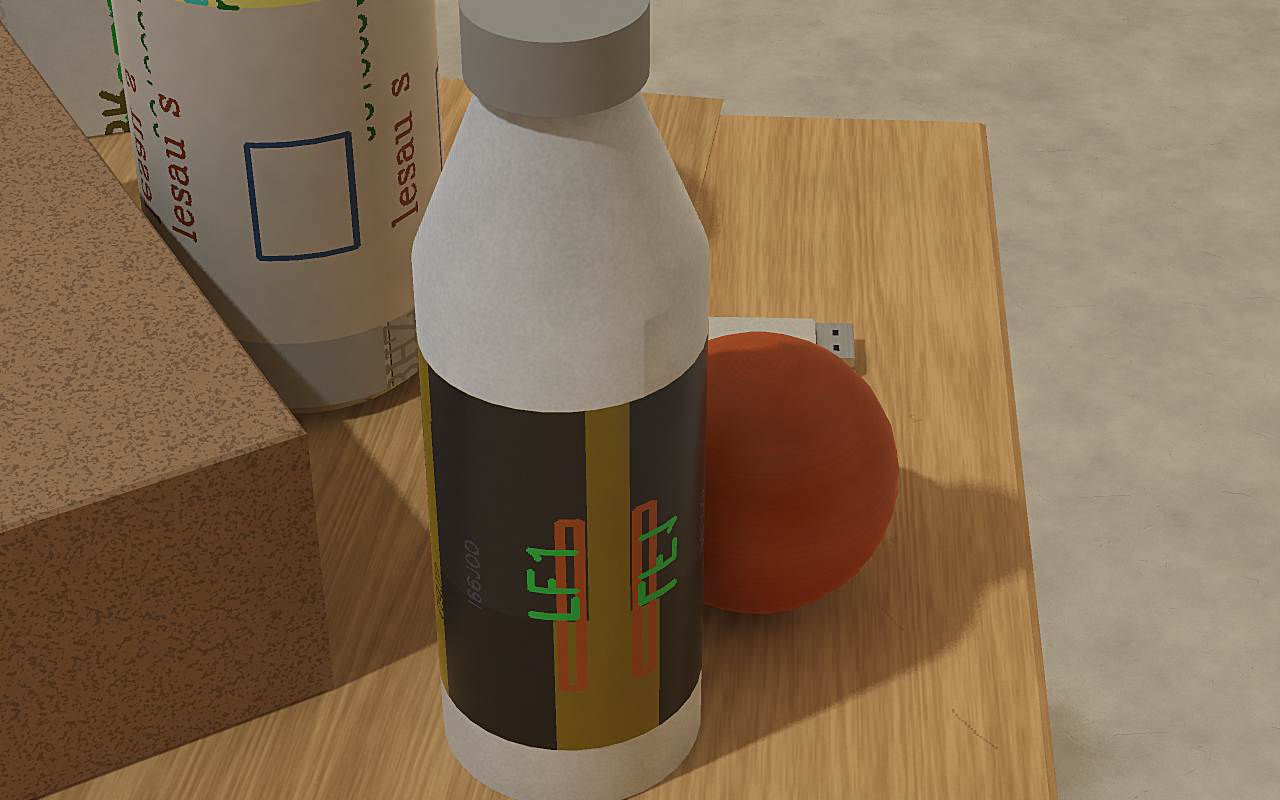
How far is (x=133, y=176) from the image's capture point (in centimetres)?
63.1

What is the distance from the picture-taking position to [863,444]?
467 mm

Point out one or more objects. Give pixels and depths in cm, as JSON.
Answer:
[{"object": "ball", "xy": [790, 473], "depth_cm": 45.8}]

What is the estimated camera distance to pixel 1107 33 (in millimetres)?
2154

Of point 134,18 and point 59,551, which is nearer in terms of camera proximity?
point 59,551

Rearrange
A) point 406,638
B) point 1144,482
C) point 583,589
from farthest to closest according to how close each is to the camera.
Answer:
point 1144,482 → point 406,638 → point 583,589

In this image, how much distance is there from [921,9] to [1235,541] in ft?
2.499

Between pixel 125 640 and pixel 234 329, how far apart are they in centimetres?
10.6

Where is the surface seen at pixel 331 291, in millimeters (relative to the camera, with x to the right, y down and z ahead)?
(-67, -24, 524)

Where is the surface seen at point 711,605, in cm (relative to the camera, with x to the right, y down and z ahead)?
(1.4, 4.1, 48.4)

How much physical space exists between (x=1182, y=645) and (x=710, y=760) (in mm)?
1102

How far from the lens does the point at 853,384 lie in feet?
1.554

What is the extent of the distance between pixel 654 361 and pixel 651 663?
0.220 ft

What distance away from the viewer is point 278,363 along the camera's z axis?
1.748 ft

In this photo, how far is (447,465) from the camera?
0.414 meters

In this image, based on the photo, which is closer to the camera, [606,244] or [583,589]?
[606,244]

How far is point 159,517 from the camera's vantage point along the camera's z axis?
431mm

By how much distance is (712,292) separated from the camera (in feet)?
1.931
